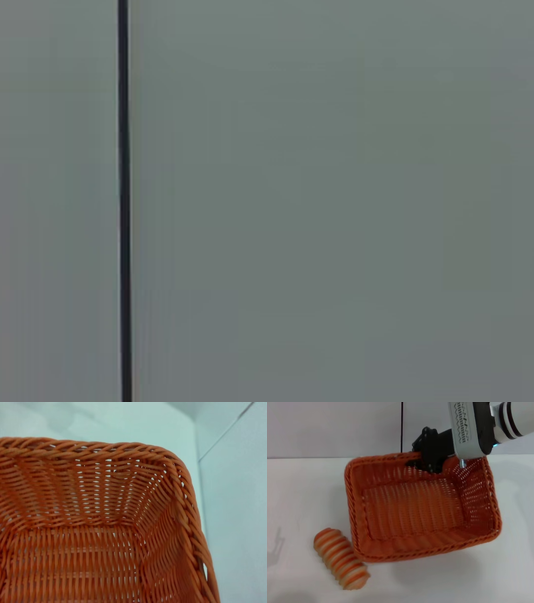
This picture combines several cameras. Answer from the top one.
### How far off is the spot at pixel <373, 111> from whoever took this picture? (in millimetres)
460 mm

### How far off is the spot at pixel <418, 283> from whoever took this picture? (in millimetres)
457 mm

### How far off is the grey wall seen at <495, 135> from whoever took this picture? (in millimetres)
464 mm

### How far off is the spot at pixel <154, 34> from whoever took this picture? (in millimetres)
453 mm

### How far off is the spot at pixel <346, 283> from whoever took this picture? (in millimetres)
454 mm

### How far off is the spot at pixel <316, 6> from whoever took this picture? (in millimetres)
460 mm

